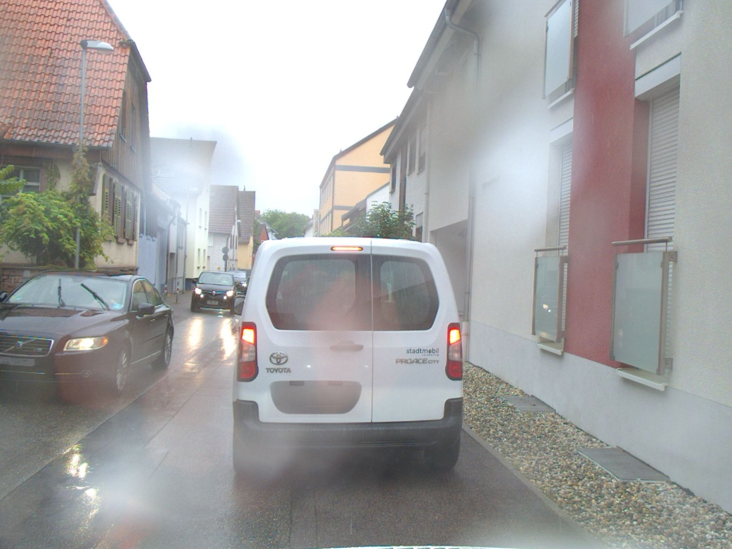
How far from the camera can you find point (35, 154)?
1858 cm

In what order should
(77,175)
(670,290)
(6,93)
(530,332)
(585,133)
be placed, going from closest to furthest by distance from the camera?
(670,290) < (585,133) < (530,332) < (77,175) < (6,93)

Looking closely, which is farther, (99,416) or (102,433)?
(102,433)

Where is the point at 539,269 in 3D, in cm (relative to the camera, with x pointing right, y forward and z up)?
(219, 938, 6)

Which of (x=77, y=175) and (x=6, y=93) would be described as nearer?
(x=77, y=175)

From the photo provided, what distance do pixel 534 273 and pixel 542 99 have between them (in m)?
2.20

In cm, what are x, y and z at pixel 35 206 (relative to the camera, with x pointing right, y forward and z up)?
(-693, 1603, 135)

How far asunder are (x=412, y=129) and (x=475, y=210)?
10.8 metres

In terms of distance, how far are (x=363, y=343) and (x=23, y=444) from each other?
5.06 meters

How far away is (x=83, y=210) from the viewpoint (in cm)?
1764

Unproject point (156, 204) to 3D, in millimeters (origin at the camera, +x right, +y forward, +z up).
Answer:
(-9990, 36207, 3214)

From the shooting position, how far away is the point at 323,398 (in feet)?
17.7

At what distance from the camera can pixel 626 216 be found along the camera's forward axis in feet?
22.9

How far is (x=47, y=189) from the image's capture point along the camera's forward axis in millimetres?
18921

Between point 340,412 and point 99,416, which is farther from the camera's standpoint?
point 99,416

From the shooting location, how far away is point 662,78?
20.8 ft

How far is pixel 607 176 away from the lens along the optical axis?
7545mm

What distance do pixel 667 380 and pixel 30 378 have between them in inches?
268

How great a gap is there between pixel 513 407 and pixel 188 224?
41.1 metres

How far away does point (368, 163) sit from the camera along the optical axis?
178 feet

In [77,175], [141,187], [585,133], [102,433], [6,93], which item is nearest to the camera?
[585,133]

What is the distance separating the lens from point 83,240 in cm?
1803

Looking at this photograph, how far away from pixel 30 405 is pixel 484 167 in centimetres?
818
